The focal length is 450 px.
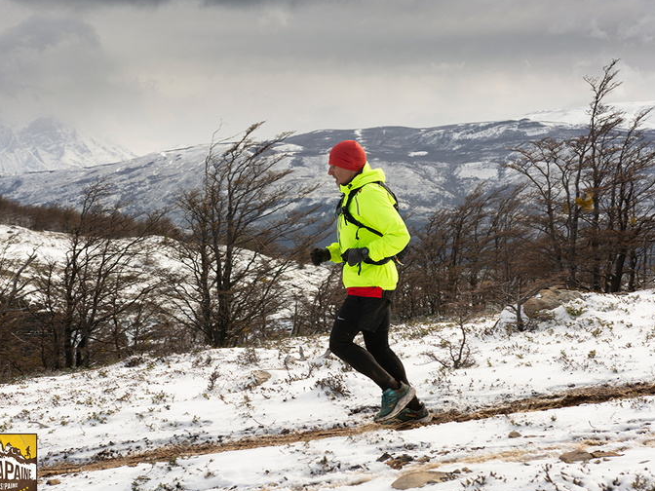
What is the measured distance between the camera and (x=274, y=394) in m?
6.34

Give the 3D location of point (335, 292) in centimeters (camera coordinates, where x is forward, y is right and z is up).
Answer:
(2222, 42, -231)

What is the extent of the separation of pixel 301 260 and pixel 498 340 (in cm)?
864

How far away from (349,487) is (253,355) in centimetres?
577

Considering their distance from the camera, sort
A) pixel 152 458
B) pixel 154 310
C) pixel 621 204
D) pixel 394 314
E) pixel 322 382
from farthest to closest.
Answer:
pixel 394 314
pixel 621 204
pixel 154 310
pixel 322 382
pixel 152 458

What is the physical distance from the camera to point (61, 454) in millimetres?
5146

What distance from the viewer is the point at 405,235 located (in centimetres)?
408

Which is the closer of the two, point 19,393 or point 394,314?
point 19,393

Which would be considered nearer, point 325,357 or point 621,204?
point 325,357

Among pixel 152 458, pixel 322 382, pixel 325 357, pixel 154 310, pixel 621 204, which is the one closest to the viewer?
pixel 152 458

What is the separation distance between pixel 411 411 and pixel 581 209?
19853mm

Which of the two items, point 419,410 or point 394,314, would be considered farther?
point 394,314

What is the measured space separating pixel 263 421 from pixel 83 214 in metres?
20.3

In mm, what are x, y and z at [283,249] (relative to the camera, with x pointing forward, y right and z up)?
(15954, -1556, -148)

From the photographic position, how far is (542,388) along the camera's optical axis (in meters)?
5.41

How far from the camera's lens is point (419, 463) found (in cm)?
354

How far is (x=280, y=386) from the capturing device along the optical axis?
6636 mm

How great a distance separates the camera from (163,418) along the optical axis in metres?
5.82

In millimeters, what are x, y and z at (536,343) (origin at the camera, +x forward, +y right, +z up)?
(8059, 3740, -1749)

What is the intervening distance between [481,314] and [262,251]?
7.75 m

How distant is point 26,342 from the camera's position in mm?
20355

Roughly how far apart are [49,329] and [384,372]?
21236mm

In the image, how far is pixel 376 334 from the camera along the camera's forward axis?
4.49 meters
